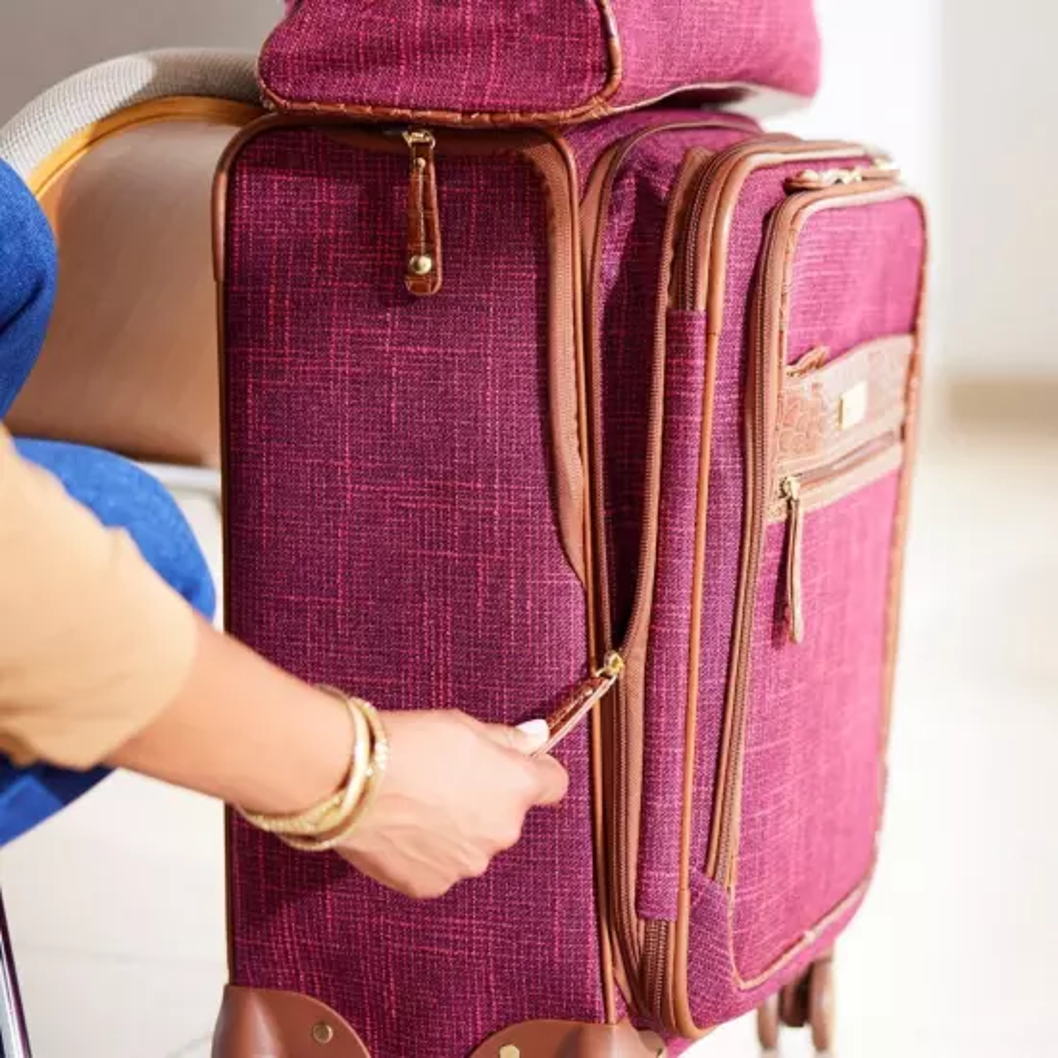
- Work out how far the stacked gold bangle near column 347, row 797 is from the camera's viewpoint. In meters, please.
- 1.219 m, roughly.
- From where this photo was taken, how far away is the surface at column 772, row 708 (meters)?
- The camera is 1.591 m from the surface at column 772, row 708.
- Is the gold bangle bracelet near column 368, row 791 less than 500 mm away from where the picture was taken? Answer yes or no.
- no
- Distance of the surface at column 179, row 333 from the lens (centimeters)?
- Roughly 176.1 cm.
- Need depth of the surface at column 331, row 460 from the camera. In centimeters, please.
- Close to 150.9 cm.
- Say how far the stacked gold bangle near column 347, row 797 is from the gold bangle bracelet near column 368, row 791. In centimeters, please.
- Just about 1.1 cm.
